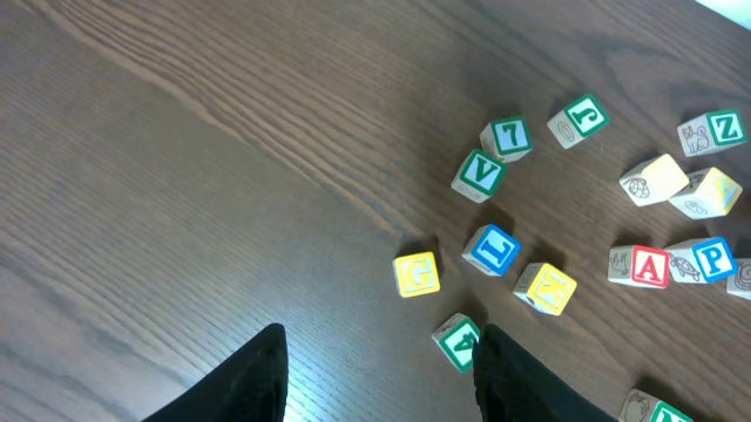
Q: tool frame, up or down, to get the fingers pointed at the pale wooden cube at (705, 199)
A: Move down.
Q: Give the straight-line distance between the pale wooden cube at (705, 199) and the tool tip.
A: Roughly 342 millimetres.
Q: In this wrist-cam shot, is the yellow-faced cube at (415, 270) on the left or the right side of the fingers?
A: Right, judging by the image.
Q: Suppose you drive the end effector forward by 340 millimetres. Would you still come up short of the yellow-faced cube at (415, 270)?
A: no
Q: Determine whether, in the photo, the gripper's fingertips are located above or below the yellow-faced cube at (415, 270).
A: The gripper's fingertips appear below the yellow-faced cube at (415, 270) in the photo.
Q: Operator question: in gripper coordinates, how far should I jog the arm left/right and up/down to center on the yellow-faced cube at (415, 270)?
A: Shift 29 millimetres right and 96 millimetres down.
